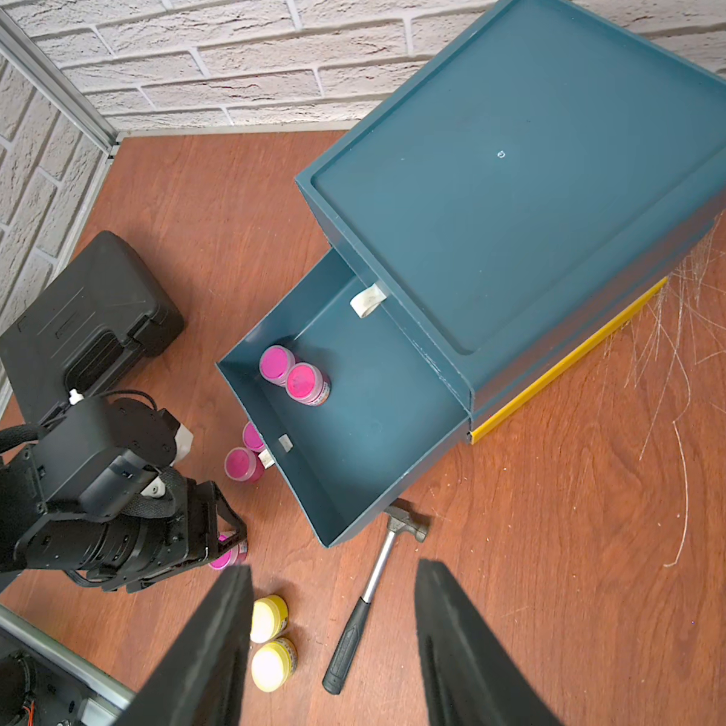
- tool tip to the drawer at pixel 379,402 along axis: 0.27 m
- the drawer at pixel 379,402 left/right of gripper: Right
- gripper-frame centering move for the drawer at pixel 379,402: Right by 0.04 m / down by 0.12 m
